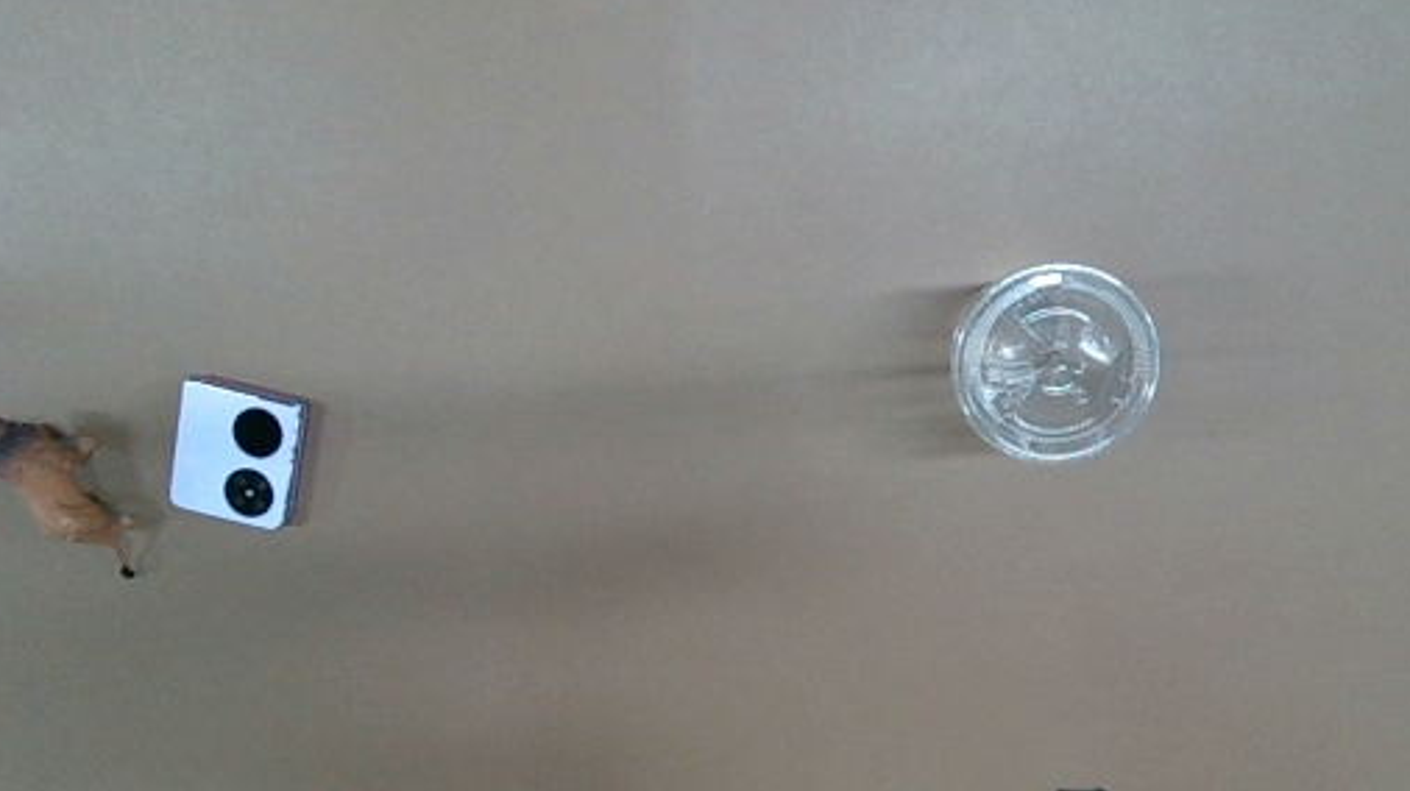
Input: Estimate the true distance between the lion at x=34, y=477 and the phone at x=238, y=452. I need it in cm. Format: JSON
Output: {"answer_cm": 12.3}
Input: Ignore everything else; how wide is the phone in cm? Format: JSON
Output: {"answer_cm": 8.3}
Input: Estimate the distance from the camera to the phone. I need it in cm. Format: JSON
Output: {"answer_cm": 66.6}
